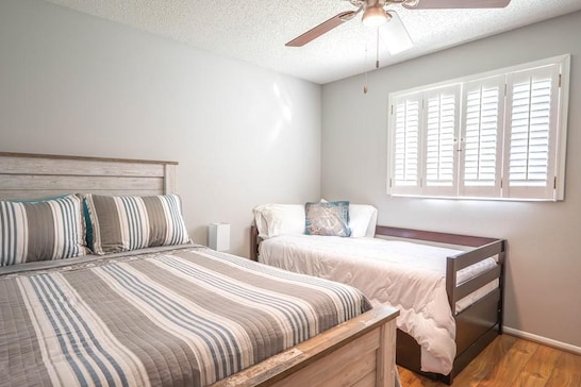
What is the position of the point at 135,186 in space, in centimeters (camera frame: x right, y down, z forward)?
(-121, -5, 258)

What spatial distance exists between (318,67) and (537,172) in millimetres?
2167

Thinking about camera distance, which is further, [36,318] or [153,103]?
[153,103]

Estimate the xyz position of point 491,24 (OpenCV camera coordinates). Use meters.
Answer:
(1.50, -1.26, 2.40)

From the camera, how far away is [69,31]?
2335 mm

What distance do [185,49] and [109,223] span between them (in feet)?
5.49

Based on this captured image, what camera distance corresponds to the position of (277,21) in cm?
242

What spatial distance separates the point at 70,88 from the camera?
2346mm

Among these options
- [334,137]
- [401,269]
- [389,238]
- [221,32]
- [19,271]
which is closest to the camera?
[19,271]

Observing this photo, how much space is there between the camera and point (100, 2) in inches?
88.7

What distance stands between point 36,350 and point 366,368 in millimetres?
1094

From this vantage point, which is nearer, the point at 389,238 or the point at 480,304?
the point at 480,304

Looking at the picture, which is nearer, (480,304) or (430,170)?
(480,304)

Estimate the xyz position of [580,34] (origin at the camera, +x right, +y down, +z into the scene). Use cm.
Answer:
(198, -109, 219)

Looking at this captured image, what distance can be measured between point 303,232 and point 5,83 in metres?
2.56

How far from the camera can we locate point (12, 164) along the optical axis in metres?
2.09

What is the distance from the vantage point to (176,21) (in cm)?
247

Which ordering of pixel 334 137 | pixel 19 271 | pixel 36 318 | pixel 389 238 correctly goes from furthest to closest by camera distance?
1. pixel 334 137
2. pixel 389 238
3. pixel 19 271
4. pixel 36 318

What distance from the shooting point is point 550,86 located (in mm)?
2289

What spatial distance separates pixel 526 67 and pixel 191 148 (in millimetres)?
2751

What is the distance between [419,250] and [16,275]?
2546 millimetres

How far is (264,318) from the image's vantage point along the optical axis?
107 centimetres

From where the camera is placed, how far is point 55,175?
88.2 inches
